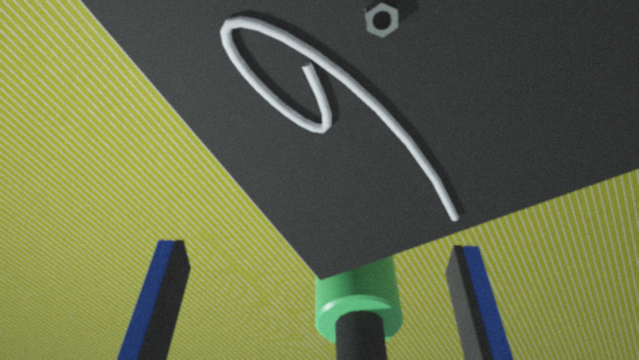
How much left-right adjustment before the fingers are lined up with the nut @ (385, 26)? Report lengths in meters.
Right: 0.040 meters
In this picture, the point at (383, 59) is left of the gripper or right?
Right
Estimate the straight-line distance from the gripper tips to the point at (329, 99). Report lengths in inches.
9.4 inches
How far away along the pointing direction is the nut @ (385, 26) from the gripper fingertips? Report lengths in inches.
8.5 inches
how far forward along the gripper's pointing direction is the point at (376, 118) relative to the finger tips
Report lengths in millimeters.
220 millimeters
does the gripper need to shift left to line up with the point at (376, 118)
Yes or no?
No
